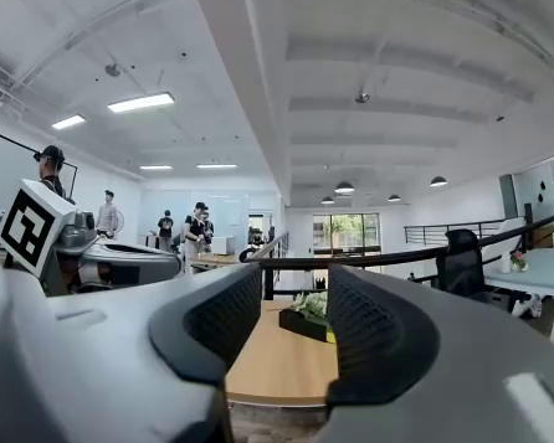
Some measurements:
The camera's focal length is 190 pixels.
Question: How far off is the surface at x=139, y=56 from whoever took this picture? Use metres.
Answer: ~1.93 m

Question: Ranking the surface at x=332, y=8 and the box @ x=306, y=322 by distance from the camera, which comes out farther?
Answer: the surface at x=332, y=8

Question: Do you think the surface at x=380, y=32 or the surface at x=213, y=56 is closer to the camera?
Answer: the surface at x=380, y=32

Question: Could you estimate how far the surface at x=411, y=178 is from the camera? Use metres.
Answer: ~6.24 m

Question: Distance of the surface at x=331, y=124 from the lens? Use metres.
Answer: ~4.05 m

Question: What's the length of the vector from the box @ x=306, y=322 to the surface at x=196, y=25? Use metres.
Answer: ~3.36 m

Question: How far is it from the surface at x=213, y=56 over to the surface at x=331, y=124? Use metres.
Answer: ~3.07 m

